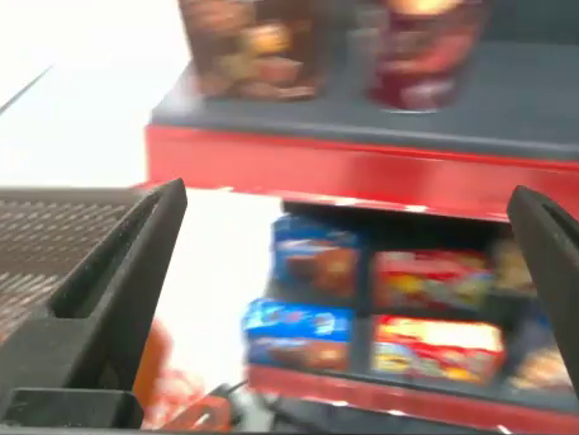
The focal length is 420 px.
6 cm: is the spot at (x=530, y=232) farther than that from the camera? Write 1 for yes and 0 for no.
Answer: 1
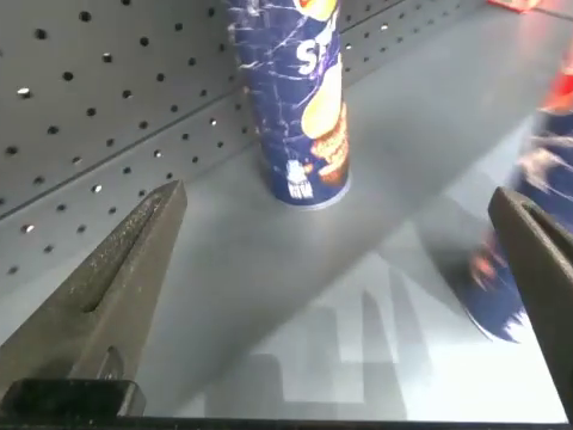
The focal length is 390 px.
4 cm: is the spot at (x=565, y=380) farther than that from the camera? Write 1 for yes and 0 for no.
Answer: 1
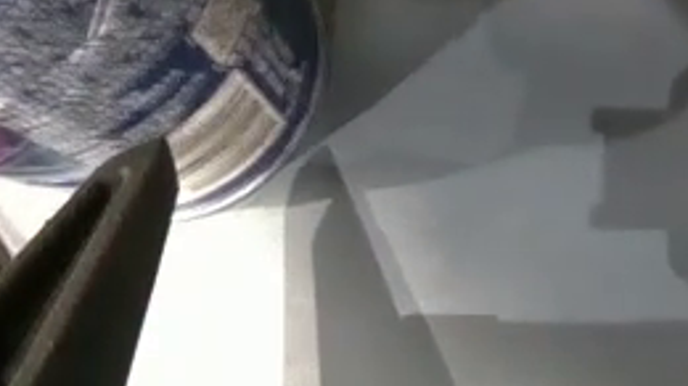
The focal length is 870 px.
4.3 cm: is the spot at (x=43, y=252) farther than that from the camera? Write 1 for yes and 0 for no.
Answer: 1
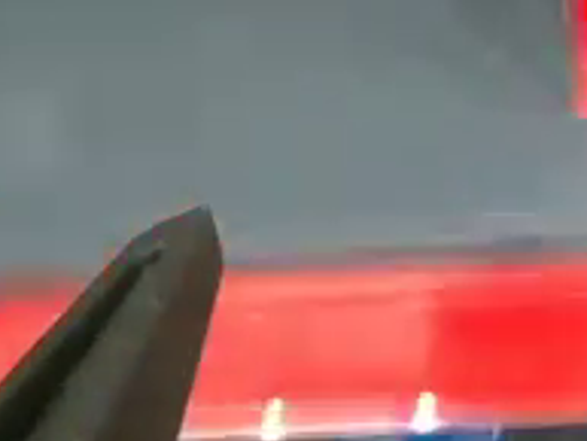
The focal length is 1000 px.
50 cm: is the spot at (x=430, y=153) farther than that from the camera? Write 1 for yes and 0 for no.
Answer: 0
